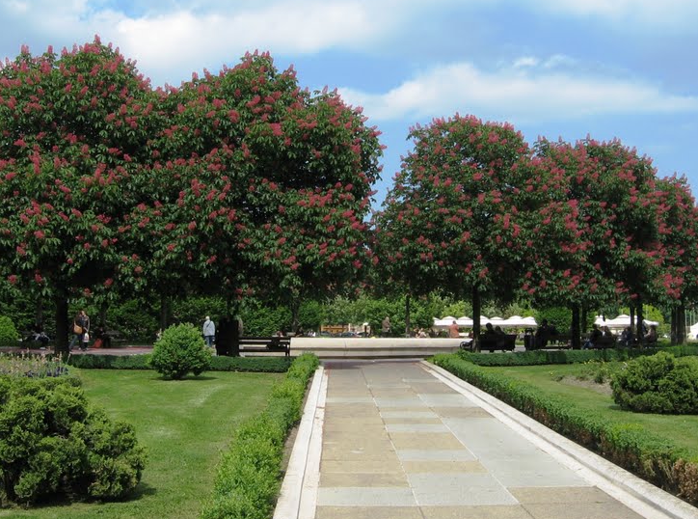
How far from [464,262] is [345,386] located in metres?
9.44

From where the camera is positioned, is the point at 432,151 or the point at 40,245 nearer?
the point at 40,245

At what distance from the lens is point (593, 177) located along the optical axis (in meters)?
33.1

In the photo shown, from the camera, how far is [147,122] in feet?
80.7

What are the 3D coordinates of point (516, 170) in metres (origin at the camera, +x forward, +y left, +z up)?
(29.59, -5.72, 3.07)

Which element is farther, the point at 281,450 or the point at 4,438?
the point at 281,450

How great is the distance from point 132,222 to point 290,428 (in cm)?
1118

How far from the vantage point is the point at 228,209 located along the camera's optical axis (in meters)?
23.7

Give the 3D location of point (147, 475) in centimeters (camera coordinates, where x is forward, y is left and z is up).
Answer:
(1044, 246, -262)

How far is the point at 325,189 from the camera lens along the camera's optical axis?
25335 mm

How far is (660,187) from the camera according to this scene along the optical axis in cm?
3731

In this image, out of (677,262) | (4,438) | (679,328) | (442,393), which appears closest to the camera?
(4,438)

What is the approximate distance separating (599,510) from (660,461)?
1323 millimetres

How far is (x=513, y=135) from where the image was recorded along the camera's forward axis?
101 ft

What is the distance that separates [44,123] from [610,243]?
20982mm

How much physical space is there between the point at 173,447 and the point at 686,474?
676cm

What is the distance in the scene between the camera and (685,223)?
3869 centimetres

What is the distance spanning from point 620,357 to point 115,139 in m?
19.6

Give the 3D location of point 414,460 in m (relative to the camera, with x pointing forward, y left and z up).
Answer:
(11.85, -0.88, -2.73)

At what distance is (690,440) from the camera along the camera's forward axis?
43.9 feet

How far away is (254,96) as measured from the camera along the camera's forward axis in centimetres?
2520

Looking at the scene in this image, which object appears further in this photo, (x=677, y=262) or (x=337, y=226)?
(x=677, y=262)

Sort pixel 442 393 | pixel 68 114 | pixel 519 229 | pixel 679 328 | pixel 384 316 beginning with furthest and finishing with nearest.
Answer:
1. pixel 384 316
2. pixel 679 328
3. pixel 519 229
4. pixel 68 114
5. pixel 442 393
